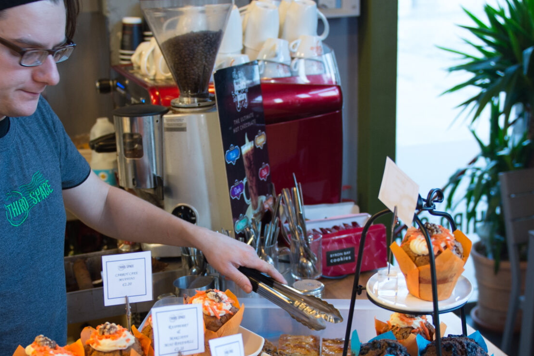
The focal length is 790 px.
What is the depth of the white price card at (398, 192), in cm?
137.0
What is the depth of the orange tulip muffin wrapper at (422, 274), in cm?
136.0
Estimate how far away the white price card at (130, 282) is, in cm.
132.0
